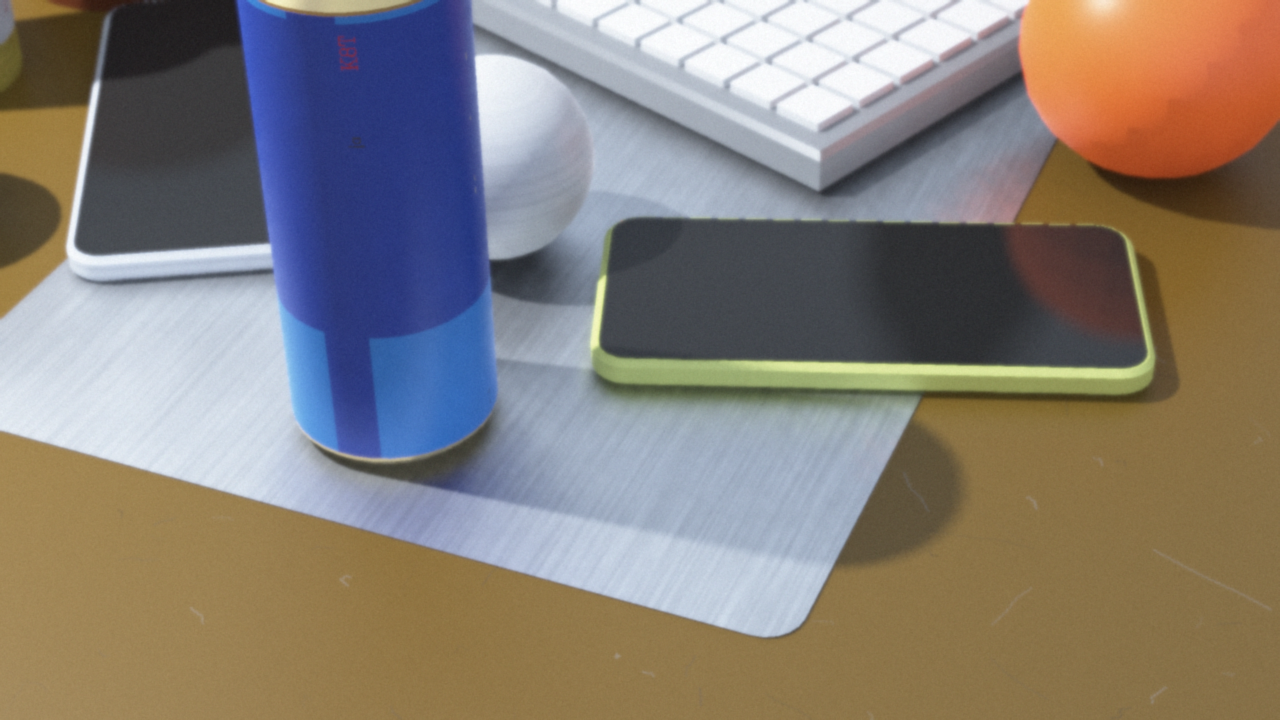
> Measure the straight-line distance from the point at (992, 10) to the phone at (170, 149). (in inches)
10.3 in
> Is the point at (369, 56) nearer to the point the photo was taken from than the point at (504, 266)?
yes
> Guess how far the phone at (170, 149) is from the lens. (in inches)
27.3 in
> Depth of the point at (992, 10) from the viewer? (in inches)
29.0 in
